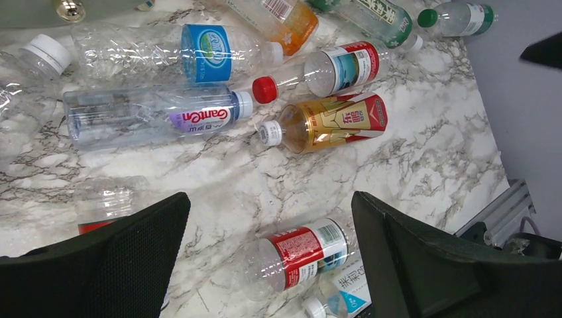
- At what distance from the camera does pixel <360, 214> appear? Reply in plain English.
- 0.138m or so.
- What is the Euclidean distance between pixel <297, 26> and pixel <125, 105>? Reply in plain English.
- Somewhere around 0.221m.
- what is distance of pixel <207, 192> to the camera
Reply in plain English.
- Pixel <207, 192> sits about 0.341m away.
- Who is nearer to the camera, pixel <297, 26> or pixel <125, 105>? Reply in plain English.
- Pixel <125, 105> is the nearer one.
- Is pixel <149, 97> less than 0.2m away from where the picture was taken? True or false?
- False
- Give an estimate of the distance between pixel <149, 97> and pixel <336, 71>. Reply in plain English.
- Roughly 0.229m.
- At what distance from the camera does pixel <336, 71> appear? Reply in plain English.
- Its depth is about 0.375m.
